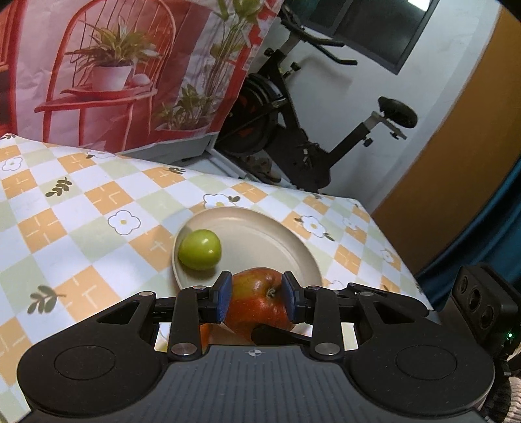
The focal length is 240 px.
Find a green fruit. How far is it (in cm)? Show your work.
Position in the image: (199, 249)
Edges: (178, 246), (221, 253)
Size in pixels = √((221 - 178)² + (253 - 246)²) = 44 px
True size ≈ 4.8 cm
Depth = focal length · true size / size in pixels = 240 · 4.8 / 44 = 26.2 cm
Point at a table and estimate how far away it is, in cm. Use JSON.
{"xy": [98, 201], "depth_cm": 27.9}
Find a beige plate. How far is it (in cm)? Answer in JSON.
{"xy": [293, 251], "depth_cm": 35.4}
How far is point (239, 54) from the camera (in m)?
0.926
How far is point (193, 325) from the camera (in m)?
0.074
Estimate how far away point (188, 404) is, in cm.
4.0
